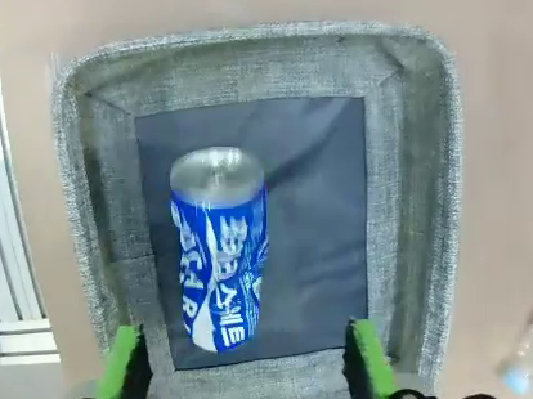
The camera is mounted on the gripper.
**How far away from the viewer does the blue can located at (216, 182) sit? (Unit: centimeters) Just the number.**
28.7

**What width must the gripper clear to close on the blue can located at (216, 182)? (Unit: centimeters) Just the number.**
5.7

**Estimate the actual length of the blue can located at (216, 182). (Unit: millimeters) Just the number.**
137

